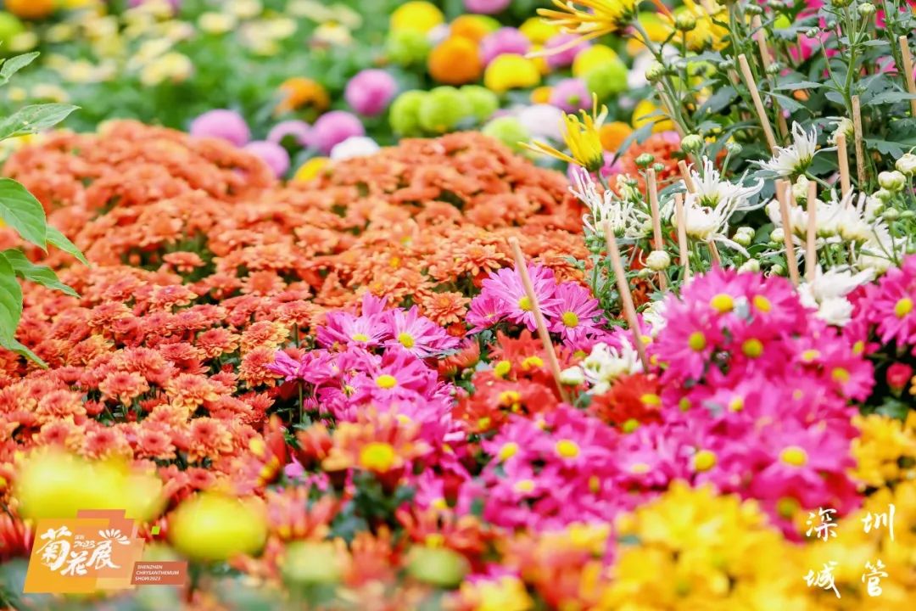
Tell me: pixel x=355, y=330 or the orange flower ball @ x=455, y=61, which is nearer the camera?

Pixel x=355, y=330

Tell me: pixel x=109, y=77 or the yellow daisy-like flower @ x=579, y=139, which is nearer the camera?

The yellow daisy-like flower @ x=579, y=139

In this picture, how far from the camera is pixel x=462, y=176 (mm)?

1539mm

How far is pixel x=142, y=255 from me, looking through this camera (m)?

1.500m

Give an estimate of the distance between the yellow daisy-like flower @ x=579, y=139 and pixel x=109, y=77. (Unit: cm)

148.9cm

